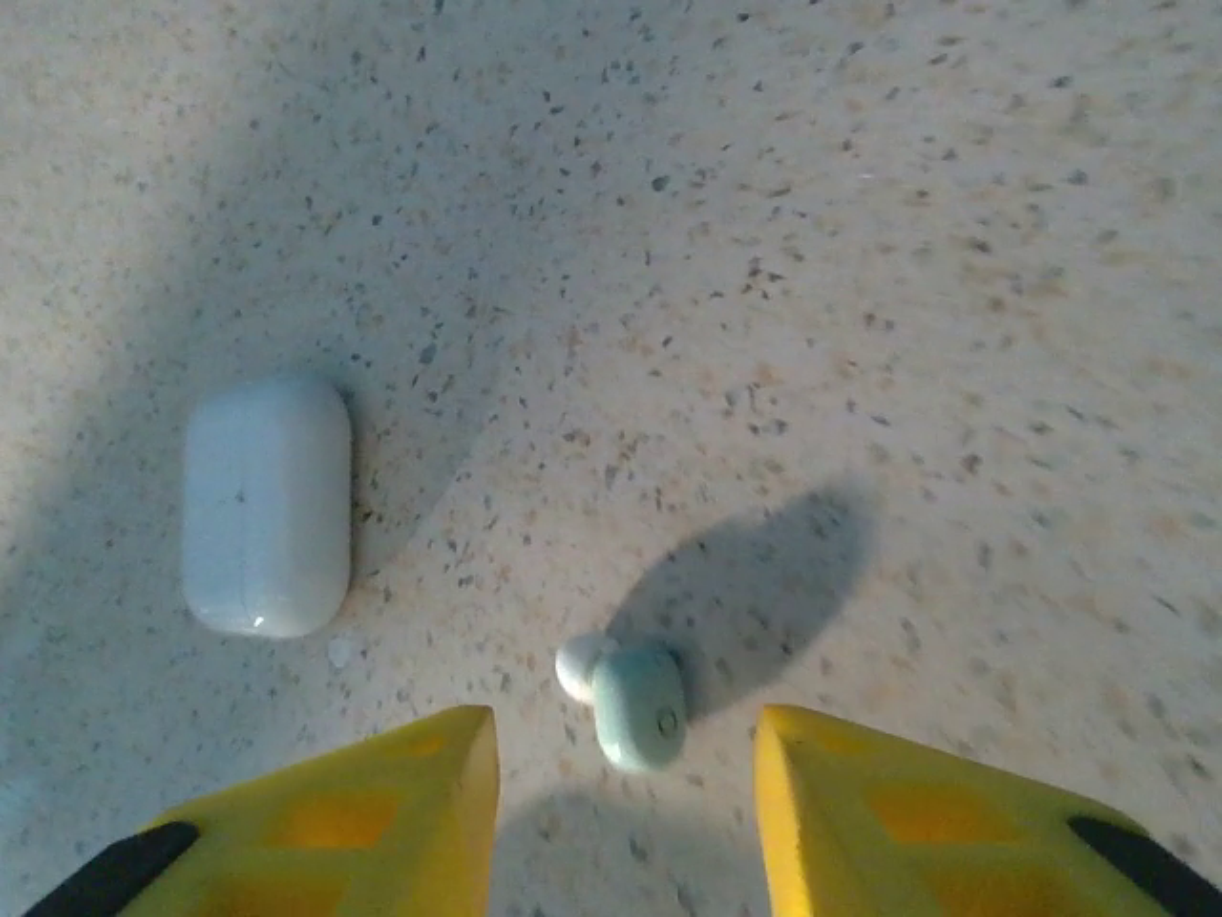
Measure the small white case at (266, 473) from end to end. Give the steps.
True size: about 5.6 cm
Edges: (266, 381), (266, 635)
Size in the image = 635 - 381 = 254 px
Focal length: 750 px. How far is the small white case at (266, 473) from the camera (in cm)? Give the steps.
Distance from the camera = focal length * true size / size in the image = 750 * 5.6 / 254 = 16.5 cm
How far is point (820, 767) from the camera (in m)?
0.072
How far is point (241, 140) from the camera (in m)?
0.206
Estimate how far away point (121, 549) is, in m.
0.215
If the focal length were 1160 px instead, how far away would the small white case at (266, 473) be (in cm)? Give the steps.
Distance from the camera = focal length * true size / size in the image = 1160 * 5.6 / 254 = 25.6 cm
